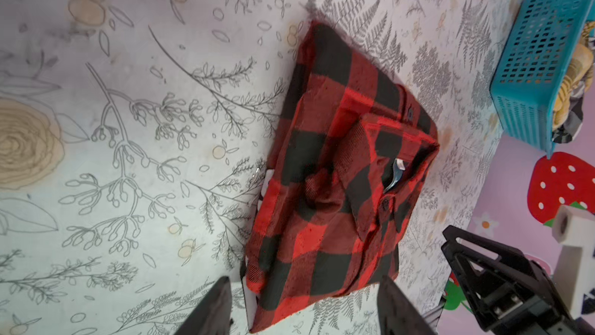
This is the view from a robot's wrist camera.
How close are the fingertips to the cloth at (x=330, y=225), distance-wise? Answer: 4.5 in in a straight line.
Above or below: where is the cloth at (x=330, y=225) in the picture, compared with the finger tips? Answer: The cloth at (x=330, y=225) appears above the finger tips in the picture.
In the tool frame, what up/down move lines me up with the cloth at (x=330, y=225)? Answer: The gripper should go 2.4 in down.
